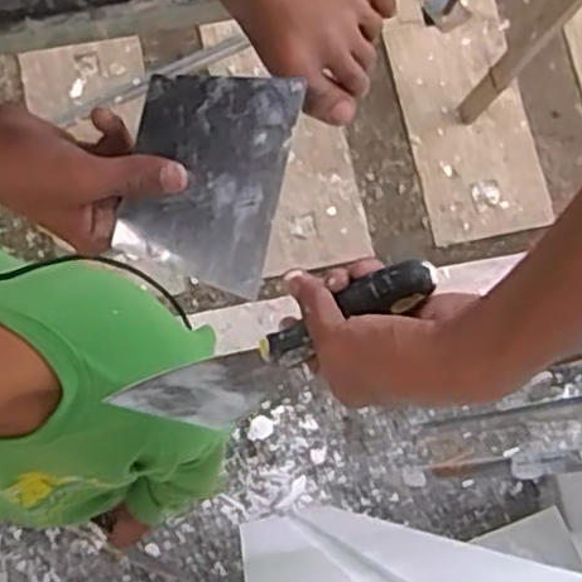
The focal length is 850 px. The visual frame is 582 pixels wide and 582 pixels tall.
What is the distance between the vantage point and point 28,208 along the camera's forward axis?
47.2 centimetres

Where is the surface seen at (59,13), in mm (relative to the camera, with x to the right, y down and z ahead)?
(-149, -179, 549)

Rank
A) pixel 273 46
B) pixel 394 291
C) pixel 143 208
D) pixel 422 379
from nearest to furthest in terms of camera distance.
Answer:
1. pixel 422 379
2. pixel 394 291
3. pixel 143 208
4. pixel 273 46

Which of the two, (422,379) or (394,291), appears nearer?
(422,379)

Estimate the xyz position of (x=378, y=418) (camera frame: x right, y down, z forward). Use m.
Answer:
(0.218, 0.321, 2.142)

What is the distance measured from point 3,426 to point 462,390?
44.1 cm

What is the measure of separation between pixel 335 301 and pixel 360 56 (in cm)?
21.9

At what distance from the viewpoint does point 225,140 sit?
480mm

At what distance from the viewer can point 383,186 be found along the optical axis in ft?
9.590

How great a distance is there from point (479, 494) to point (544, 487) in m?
0.162

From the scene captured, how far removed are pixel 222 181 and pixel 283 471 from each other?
168.9cm

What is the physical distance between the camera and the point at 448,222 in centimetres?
287.4

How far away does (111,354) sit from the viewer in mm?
704

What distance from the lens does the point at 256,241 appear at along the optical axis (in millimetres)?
471

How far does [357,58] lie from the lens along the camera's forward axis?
1.925 ft

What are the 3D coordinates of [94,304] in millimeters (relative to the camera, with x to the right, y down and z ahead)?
(-168, 12, 719)

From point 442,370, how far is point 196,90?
21.8cm

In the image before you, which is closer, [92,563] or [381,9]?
[381,9]

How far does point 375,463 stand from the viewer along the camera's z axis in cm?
212.2

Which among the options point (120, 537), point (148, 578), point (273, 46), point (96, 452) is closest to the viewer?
point (273, 46)

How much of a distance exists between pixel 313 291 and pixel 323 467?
1715 mm

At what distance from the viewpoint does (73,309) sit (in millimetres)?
702
